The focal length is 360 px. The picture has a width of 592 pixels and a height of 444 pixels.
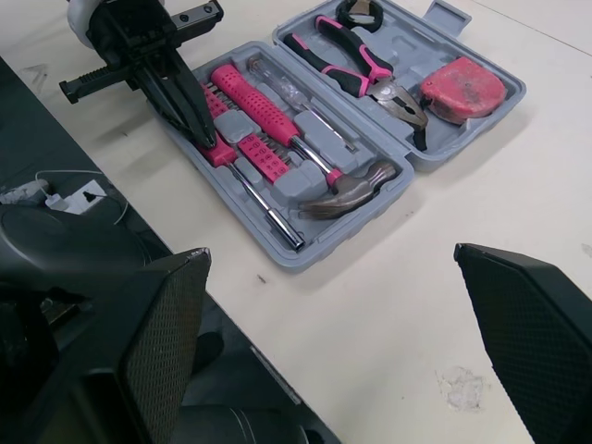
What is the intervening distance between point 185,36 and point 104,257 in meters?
0.241

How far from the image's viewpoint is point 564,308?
6.3 centimetres

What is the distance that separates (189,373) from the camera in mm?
86

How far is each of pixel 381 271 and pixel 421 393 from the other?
0.253 ft

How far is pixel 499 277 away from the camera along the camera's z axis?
0.079 metres

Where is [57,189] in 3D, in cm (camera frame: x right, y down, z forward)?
(-77.4, -11.9, 115.4)

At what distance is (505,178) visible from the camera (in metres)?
0.282

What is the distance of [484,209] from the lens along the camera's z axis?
269 mm

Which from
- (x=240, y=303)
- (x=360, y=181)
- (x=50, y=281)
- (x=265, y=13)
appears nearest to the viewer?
(x=240, y=303)

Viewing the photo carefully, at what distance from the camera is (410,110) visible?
11.76 inches

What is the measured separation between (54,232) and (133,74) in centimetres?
18.3

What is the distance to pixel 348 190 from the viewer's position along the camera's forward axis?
0.261m

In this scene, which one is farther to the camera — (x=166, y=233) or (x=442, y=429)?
(x=166, y=233)

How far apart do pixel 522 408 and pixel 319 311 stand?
0.541 ft

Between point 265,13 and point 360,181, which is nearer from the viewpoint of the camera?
point 360,181

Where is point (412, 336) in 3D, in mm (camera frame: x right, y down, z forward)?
(70, 68, 226)

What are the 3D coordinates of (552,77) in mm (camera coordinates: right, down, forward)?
(237, -140, 340)

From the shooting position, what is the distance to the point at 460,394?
20.9cm

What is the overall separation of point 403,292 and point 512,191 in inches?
4.82

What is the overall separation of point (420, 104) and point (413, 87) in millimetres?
18

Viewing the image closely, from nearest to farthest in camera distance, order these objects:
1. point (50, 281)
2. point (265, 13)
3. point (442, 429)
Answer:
point (442, 429) → point (50, 281) → point (265, 13)

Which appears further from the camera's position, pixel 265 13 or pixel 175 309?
pixel 265 13

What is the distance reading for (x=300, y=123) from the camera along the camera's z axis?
11.55 inches
